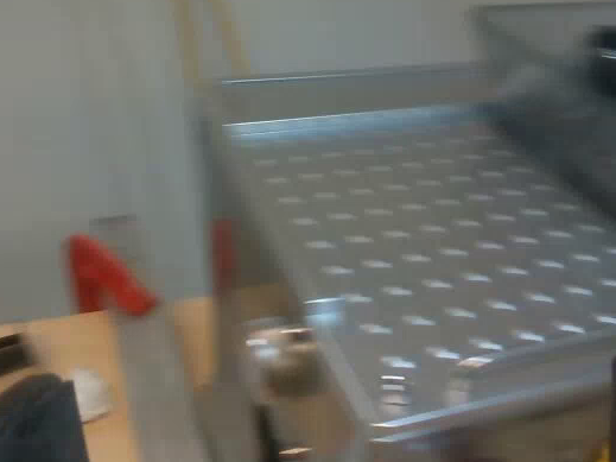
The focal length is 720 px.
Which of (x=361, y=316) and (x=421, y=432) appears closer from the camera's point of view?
(x=421, y=432)

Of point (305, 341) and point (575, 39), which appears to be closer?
point (305, 341)

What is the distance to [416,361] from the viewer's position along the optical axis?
0.838ft

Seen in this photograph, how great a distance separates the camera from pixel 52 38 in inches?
28.44

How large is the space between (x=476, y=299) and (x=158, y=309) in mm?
446

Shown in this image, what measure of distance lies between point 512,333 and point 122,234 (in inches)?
24.02

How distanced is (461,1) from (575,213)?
0.505 metres

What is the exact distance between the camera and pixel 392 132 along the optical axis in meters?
0.437

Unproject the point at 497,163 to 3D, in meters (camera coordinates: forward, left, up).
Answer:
(0.409, -0.108, 0.039)

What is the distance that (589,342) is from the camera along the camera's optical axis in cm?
26.3

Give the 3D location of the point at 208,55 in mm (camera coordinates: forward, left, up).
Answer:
(760, 104, 183)

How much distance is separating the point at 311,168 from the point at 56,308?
0.541 meters

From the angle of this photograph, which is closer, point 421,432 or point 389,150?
point 421,432

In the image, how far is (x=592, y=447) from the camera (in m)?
0.272

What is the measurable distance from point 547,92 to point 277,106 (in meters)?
0.156

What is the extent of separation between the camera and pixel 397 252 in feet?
1.076

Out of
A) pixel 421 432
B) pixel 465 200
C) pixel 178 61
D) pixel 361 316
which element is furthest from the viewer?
pixel 178 61

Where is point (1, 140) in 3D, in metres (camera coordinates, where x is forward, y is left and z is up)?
(0.764, 0.317, 0.093)

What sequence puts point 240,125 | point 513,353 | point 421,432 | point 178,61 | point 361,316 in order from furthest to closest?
point 178,61 → point 240,125 → point 361,316 → point 513,353 → point 421,432

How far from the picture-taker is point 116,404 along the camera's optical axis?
0.642 metres

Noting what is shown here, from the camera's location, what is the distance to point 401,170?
397 mm

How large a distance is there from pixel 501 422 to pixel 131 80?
0.616m

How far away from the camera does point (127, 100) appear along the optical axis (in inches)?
30.35
